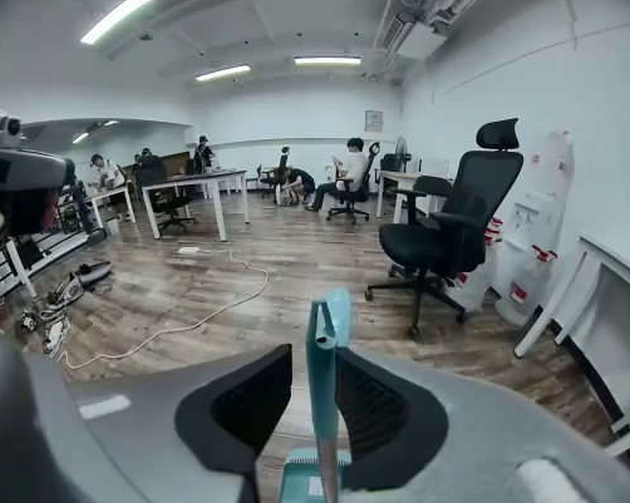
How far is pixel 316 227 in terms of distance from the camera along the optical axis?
8.058 feet

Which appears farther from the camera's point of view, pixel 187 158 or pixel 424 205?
pixel 187 158

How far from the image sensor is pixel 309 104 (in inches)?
157.15

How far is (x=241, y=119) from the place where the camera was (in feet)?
13.874

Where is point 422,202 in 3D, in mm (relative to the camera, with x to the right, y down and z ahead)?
(2050, -946, 3299)

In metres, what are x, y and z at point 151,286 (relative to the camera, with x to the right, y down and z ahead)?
(-1.344, 0.280, 1.247)

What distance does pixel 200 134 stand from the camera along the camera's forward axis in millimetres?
4425

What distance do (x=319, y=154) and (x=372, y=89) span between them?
2.104 metres

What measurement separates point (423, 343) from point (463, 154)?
1217 millimetres

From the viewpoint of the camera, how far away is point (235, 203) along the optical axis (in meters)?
3.780

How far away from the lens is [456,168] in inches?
82.35

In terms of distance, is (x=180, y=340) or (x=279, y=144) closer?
(x=180, y=340)

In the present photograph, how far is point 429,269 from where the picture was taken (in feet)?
2.801

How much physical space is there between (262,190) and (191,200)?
2.781m

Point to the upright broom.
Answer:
(326, 424)

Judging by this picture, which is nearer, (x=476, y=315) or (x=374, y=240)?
(x=476, y=315)

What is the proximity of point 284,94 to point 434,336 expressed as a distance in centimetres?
548.5

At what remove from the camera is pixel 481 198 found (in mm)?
808
